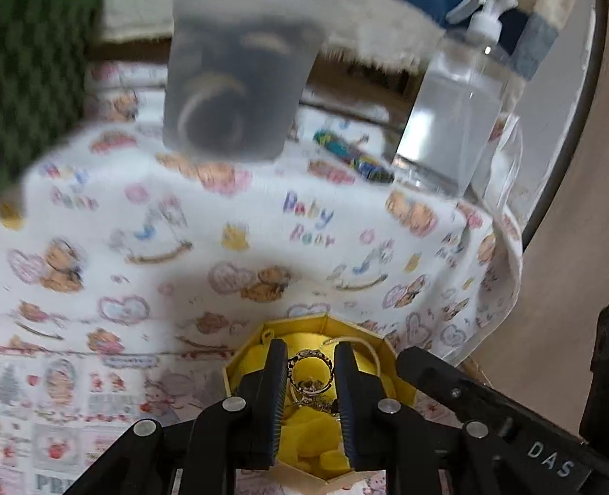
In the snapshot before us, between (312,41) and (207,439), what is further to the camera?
(312,41)

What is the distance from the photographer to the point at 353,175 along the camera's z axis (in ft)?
0.603

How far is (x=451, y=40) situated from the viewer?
0.552ft

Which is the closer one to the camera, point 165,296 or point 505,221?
point 165,296

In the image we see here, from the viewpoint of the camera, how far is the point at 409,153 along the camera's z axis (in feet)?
0.757

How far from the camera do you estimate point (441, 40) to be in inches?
6.77

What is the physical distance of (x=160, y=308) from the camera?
0.168 meters

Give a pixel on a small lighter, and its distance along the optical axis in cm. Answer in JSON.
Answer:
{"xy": [352, 158], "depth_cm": 19.7}

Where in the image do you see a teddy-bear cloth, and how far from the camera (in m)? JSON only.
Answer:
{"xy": [261, 222], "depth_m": 0.149}

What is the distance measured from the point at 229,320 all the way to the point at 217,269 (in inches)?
1.83

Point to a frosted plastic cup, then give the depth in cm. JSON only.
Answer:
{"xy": [233, 74], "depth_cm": 12.1}

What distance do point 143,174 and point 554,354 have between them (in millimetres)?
363

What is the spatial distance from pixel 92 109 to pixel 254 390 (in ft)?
0.751

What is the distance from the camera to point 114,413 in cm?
14.0

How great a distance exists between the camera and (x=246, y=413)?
0.070m

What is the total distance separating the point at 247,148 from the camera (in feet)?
0.491

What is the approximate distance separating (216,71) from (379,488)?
0.851 feet

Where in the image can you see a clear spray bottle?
(457, 112)

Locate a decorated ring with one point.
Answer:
(310, 370)

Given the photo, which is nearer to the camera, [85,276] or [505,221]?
[85,276]

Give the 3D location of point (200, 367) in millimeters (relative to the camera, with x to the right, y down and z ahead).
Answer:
(-78, 87, 194)

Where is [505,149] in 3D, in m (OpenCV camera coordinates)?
(0.176, -0.091, 0.205)
